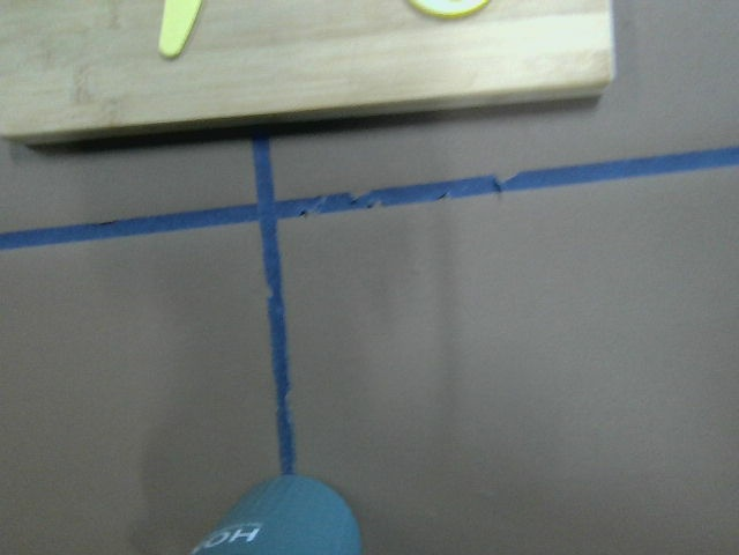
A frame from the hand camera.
[request] Estimate the distance from the camera to the surface at (353, 533). Give it in cm.
[reply] 28.1
[request] I need to know: is the surface at (613, 427) over 10 cm from the camera? Yes or no?
[reply] Yes.
[request] what is distance of the surface at (477, 471) to the camera
Give it in cm.
[reply] 29.2
[request] The surface at (614, 243) — depth, in cm?
[reply] 28.4
[request] does the surface at (377, 116) sit further than 13 cm away from the lens
Yes or no?
[reply] Yes.
[request] depth of the surface at (693, 458)
Give it in cm.
[reply] 28.2
[request] What is the direct line distance between the surface at (353, 533) and the surface at (477, 471), in cm?
[reply] 7.4
[request] is the surface at (703, 439) further away than 50 cm from cam
Yes or no?
[reply] No.
